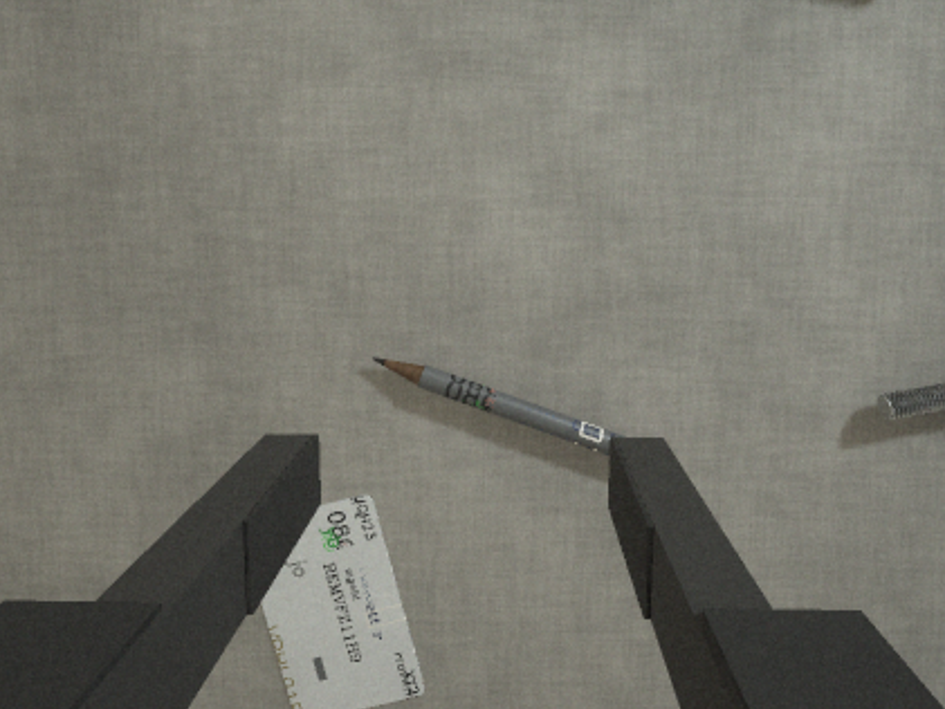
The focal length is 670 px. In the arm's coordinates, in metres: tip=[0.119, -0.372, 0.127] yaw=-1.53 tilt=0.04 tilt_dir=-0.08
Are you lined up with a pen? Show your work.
Pen: pixel (503, 404)
Where the gripper would land: (480, 375)
Gap right in the picture ≈ 0.009 m
Gap up in the picture ≈ -0.008 m
Picture right, in the arm's axes = (cos(yaw), sin(yaw)) = (cos(-1.53), sin(-1.53)) = (0.041, -0.999)
Picture up, in the arm's axes = (-sin(yaw), cos(yaw)) = (0.999, 0.041)
Move = gap right · picture right + gap up · picture up = 0.009 · (0.041, -0.999) + (-0.008) · (0.999, 0.041) = (-0.008, -0.009) m
Target = tip + move = (0.119, -0.372) + (-0.008, -0.009) = (0.111, -0.381) m
Distance to move = √((-0.008)² + (-0.009)²) = 0.012 m
Lined up (within 0.02 m)? 0.012 < 0.02, so yes
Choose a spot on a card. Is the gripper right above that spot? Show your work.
Card: pixel (342, 615)
Where the gripper would land: (480, 375)
Gap right in the picture ≈ -0.055 m
Gap up in the picture ≈ -0.098 m
Picture right, in the arm's axes = (cos(yaw), sin(yaw)) = (cos(-1.53), sin(-1.53)) = (0.041, -0.999)
Picture up, in the arm's axes = (-sin(yaw), cos(yaw)) = (0.999, 0.041)
Move = gap right · picture right + gap up · picture up = -0.055 · (0.041, -0.999) + (-0.098) · (0.999, 0.041) = (-0.100, 0.051) m
Target = tip + move = (0.119, -0.372) + (-0.100, 0.051) = (0.019, -0.321) m
Distance to move = √((-0.100)² + 0.051²) = 0.112 m
Lined up (within 0.02 m)? 0.112 ≥ 0.02, so no
